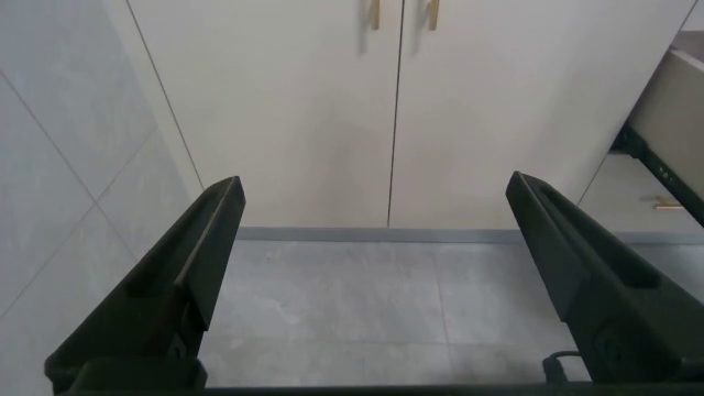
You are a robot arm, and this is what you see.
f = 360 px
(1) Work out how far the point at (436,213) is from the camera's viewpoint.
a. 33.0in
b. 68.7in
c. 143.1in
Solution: a
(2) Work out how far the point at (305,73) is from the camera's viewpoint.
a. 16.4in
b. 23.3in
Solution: b
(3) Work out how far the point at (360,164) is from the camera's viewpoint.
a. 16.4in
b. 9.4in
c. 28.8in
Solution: c
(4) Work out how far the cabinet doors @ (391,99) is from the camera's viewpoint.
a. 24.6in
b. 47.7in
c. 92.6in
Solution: a
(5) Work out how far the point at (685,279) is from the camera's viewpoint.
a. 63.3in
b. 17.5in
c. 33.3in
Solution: c
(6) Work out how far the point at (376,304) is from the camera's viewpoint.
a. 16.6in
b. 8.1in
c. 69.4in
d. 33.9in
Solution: d
